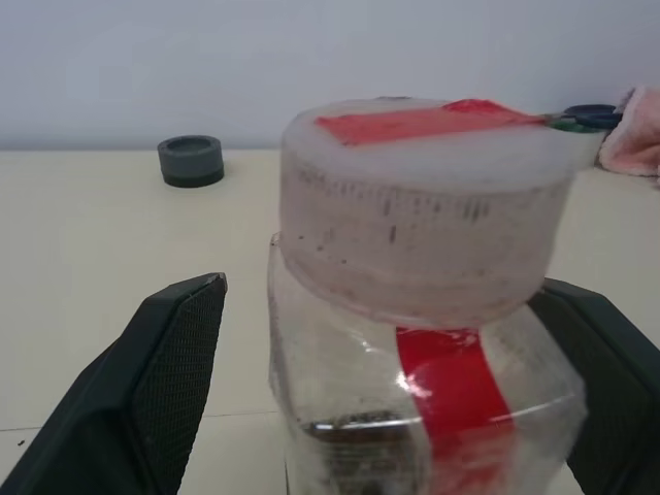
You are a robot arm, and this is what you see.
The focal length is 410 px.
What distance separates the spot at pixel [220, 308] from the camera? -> The distance between the lens and the spot at pixel [220, 308] is 96mm.
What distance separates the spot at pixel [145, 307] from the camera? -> The distance between the lens and the spot at pixel [145, 307] is 74mm.
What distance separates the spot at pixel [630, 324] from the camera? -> The distance between the lens and the spot at pixel [630, 324] is 70mm.
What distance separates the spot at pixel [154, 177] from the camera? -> The distance between the lens and the spot at pixel [154, 177] is 434mm.
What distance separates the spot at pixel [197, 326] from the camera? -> The distance between the lens and the spot at pixel [197, 326] is 81mm.
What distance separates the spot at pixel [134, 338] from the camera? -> The distance between the lens and the spot at pixel [134, 338] is 66mm.
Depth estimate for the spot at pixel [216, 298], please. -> The camera is separated from the spot at pixel [216, 298] by 94mm.
